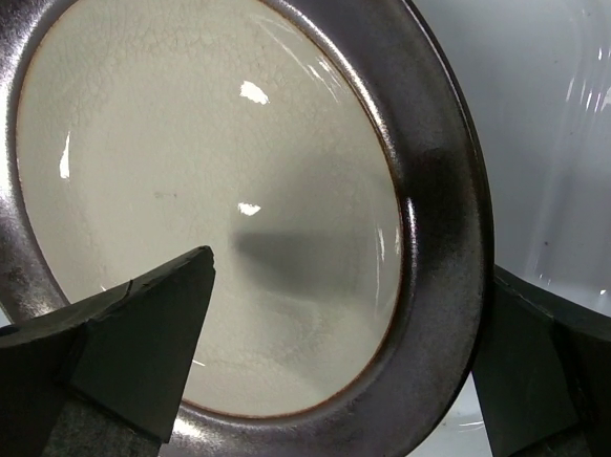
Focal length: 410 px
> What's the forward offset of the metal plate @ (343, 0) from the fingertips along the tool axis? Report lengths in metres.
0.028 metres
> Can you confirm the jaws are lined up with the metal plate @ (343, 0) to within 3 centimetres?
nope
